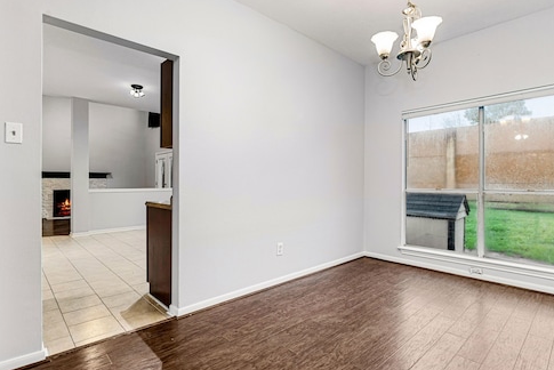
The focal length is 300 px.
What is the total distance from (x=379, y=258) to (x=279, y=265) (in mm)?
1752

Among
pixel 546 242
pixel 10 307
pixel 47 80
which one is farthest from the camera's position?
pixel 47 80

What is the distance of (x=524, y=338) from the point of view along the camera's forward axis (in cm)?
215

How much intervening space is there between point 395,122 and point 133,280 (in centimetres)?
389

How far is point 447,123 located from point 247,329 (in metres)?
3.38

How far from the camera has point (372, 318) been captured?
251 centimetres

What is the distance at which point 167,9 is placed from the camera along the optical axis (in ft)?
8.17

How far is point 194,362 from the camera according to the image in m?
1.93

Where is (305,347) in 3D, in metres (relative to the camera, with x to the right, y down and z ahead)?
(0.20, 1.11, 2.08)

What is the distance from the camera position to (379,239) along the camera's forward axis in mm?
4361

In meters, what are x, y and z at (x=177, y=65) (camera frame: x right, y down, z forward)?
(-0.83, -1.00, 2.57)

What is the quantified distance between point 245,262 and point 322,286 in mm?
907

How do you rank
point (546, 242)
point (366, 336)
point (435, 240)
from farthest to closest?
point (435, 240) → point (546, 242) → point (366, 336)

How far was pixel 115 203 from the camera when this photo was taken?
22.7ft

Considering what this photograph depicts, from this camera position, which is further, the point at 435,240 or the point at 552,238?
the point at 435,240

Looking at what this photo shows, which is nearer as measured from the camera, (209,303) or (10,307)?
(10,307)

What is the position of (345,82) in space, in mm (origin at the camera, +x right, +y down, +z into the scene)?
(963, -1428, 4200)

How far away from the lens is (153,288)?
3017 mm

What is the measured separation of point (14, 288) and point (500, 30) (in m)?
4.83

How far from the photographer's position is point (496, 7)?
2924 millimetres

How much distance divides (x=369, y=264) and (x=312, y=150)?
1.76 m

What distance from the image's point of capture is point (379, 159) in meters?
4.34

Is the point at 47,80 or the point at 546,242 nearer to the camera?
the point at 546,242
